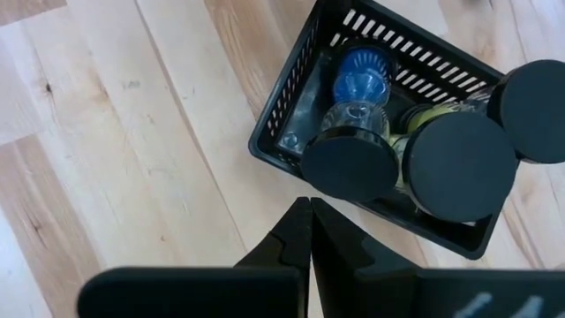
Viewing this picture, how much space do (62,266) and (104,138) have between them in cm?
9.0

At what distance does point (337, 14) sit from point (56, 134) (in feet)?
0.663

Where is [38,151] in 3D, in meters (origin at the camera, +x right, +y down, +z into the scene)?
(-0.165, -0.006, 0.192)

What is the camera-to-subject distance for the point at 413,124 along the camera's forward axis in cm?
20.2

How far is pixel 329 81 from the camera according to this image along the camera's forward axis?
21.7cm

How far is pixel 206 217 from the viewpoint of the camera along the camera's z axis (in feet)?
0.669

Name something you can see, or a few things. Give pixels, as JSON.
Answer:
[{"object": "basket", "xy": [291, 105]}]

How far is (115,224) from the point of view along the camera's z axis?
19.6cm

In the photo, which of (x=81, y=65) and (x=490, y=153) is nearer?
(x=490, y=153)

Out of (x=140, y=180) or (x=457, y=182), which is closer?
(x=457, y=182)

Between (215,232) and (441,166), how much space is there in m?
0.151

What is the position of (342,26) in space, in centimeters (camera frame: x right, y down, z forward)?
(3.9, -8.6, 18.4)

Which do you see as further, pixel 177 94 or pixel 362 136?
pixel 177 94

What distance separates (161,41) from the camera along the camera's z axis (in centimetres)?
20.4

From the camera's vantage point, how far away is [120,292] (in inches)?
1.42

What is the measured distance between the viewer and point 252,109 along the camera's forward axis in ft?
0.691

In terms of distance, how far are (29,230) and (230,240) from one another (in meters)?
0.133

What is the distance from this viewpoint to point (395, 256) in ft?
0.209
